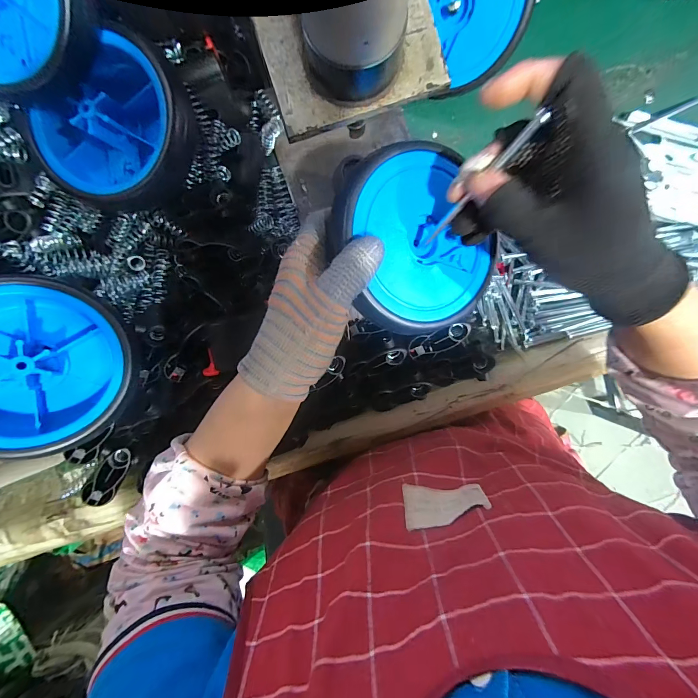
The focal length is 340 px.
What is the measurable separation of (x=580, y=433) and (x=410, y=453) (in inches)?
38.16

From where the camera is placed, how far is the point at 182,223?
33.2 centimetres

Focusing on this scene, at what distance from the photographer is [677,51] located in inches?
14.63

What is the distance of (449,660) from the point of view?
15.5 cm

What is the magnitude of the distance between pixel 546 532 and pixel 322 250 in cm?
23.0

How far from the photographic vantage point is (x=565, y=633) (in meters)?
0.152

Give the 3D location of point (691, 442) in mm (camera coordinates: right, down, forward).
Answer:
(258, 70, 257)

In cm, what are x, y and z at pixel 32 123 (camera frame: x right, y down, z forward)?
(-25.2, -18.0, 27.1)

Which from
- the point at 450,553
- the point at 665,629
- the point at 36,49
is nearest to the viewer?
the point at 665,629

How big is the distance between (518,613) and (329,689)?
0.322 ft

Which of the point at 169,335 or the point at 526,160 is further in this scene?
the point at 169,335

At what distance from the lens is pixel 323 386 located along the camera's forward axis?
334 mm

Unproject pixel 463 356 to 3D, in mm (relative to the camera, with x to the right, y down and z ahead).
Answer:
(112, 7, 332)

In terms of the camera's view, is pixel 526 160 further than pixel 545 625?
Yes

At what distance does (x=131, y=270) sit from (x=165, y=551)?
254 millimetres

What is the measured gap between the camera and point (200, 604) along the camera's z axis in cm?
24.5

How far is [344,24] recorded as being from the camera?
144 mm

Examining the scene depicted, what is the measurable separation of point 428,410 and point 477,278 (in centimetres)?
15.0

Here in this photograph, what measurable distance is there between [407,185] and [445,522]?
0.240 m

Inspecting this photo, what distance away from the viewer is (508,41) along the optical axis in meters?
0.312

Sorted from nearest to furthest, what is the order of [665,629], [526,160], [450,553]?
[665,629] < [526,160] < [450,553]

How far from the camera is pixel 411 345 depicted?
0.335m
